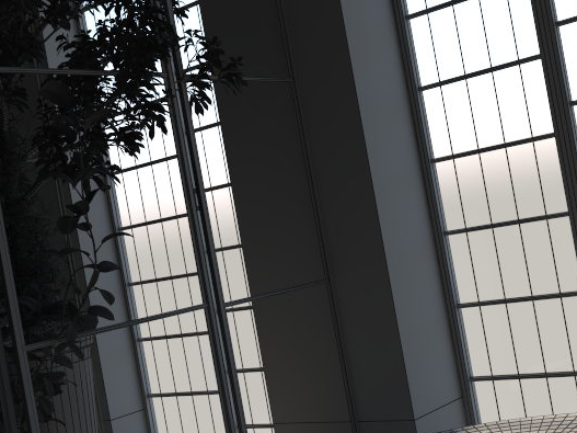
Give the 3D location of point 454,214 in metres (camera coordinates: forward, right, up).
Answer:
(5.54, 0.95, 0.01)

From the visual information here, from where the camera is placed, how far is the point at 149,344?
23.7ft

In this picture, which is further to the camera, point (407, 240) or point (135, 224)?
point (135, 224)

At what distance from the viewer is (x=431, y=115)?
5.58 metres

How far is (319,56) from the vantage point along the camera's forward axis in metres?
5.33

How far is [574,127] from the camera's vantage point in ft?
16.6

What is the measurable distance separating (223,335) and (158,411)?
2.77 meters

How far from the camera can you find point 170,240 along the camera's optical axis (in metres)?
6.98

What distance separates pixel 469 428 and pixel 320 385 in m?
1.25

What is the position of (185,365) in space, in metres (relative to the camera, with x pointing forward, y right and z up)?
(7.00, -0.74, -1.08)

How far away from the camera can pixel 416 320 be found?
210 inches

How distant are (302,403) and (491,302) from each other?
1.23 metres

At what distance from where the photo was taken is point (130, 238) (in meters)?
7.23

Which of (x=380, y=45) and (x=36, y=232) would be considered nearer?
(x=36, y=232)

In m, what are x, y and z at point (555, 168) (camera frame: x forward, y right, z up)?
(5.15, 1.41, 0.25)

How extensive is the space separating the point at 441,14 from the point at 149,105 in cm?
181

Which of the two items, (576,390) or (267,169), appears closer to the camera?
(576,390)

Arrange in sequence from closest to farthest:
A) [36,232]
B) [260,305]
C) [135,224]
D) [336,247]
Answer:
[36,232] → [336,247] → [260,305] → [135,224]

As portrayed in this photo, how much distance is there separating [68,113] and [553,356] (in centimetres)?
285

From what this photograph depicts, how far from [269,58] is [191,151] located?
1.08m

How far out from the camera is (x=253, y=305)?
5784mm

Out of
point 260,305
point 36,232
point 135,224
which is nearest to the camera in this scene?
point 36,232

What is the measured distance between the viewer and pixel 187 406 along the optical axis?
7.02 metres
